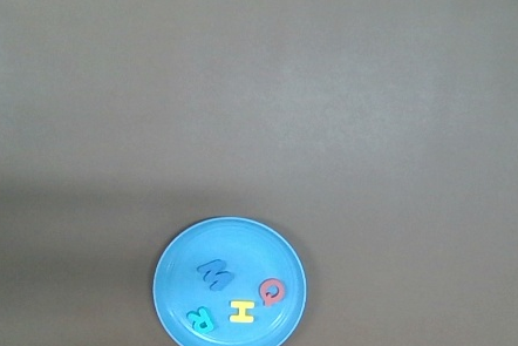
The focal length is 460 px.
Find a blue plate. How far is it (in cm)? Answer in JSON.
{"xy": [229, 282], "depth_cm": 60.3}
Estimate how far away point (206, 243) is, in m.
0.593
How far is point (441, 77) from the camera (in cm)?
58.1
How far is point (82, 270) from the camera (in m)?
0.595
